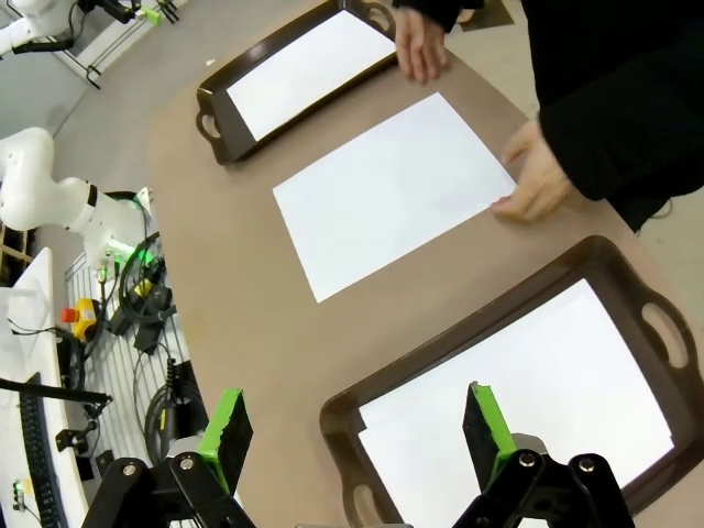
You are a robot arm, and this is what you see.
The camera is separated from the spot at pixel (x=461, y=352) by 42 cm.
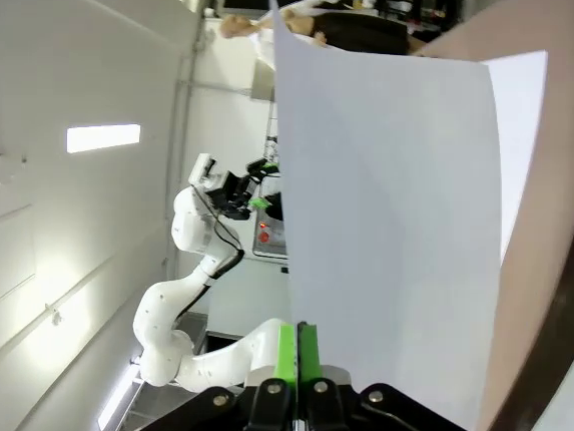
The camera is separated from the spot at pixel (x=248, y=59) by 431 cm.
